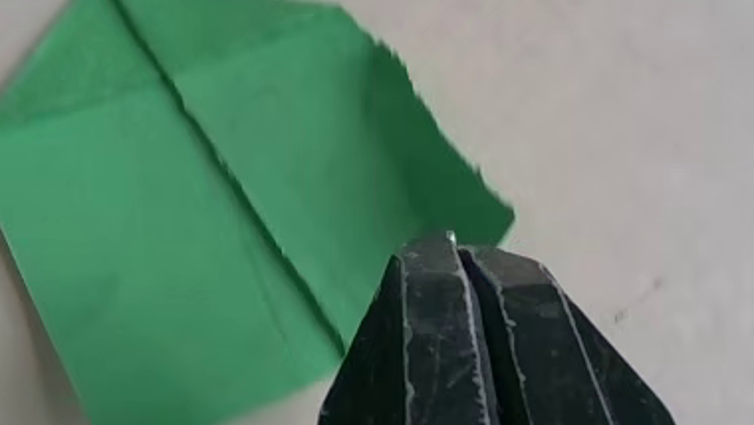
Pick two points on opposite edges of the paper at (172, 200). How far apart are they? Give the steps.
Actual span: about 8.6 cm
Endpoints: (37, 309), (373, 40)
Apparent span = sqrt((373 - 37)^2 + (309 - 40)^2) = 430 px
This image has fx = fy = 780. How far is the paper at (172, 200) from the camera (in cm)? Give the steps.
Distance = focal length * actual span / apparent span = 780 * 8.6 / 430 = 15.6 cm
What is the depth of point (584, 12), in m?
0.189
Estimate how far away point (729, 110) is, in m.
0.177
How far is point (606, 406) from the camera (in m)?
0.065
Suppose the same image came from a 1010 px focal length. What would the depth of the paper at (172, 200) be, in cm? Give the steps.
Distance = focal length * actual span / apparent span = 1010 * 8.6 / 430 = 20.2 cm
